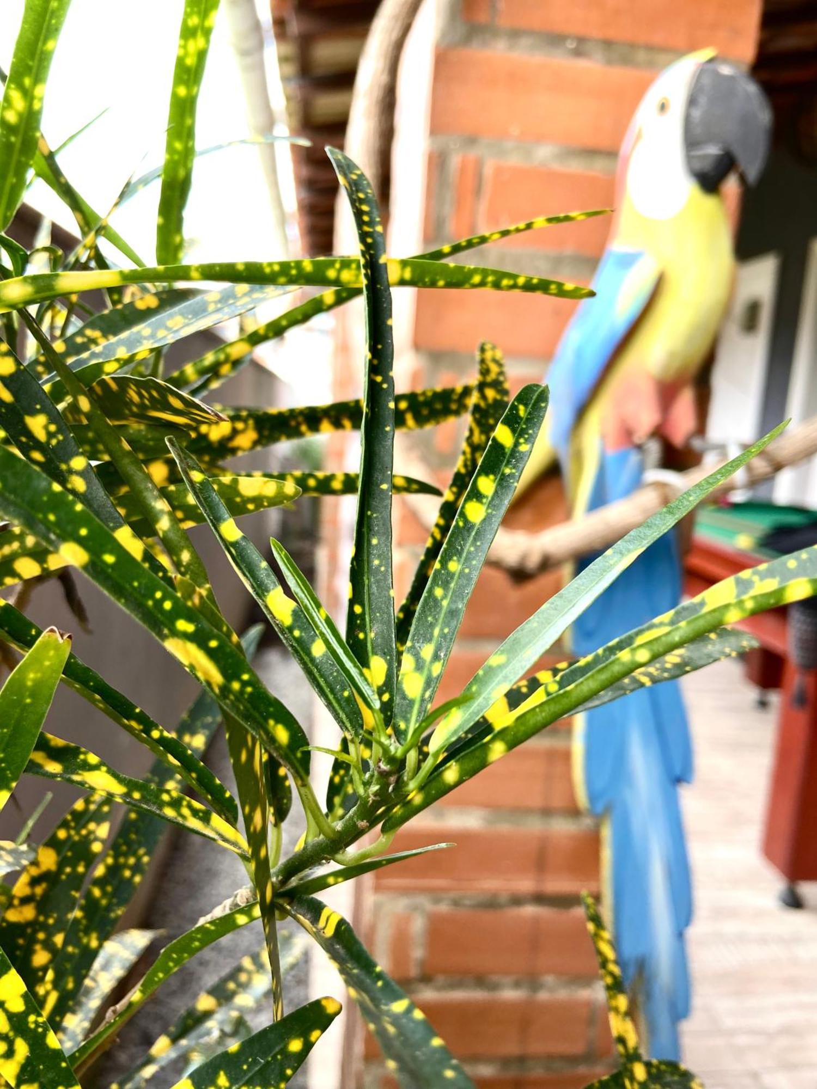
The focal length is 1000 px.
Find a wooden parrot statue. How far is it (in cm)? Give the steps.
Pixel: (602, 462)
Endpoints: (656, 1056), (671, 65)
Apparent span = sqrt((671 - 656)**2 + (1056 - 65)**2) = 991 px
Physical span ~ 83.0 cm
Distance from the camera = focal length * physical span / apparent span = 1000 * 83.0 / 991 = 83.8 cm
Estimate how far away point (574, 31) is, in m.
0.817
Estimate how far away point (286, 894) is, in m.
0.425
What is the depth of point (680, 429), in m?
0.859
